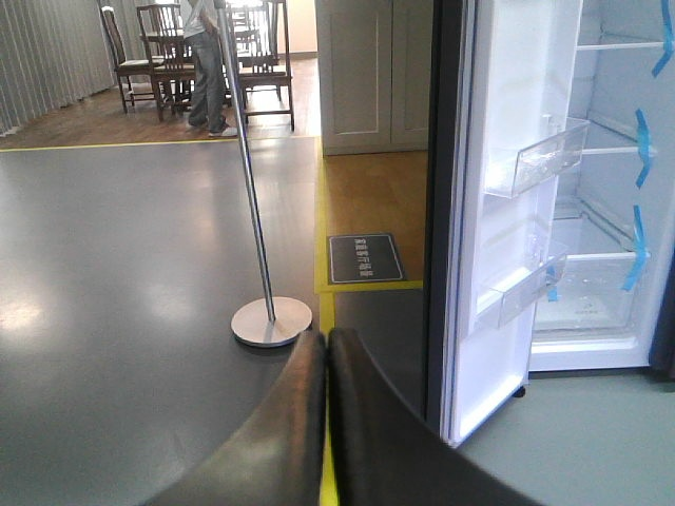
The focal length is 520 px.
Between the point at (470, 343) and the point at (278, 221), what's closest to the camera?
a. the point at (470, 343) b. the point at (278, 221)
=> a
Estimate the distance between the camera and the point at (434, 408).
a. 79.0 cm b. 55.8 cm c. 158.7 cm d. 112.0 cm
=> d
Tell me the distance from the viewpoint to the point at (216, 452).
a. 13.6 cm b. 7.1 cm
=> b
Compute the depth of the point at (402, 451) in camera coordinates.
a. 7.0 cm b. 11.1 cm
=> a
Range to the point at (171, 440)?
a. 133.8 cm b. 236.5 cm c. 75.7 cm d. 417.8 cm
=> a
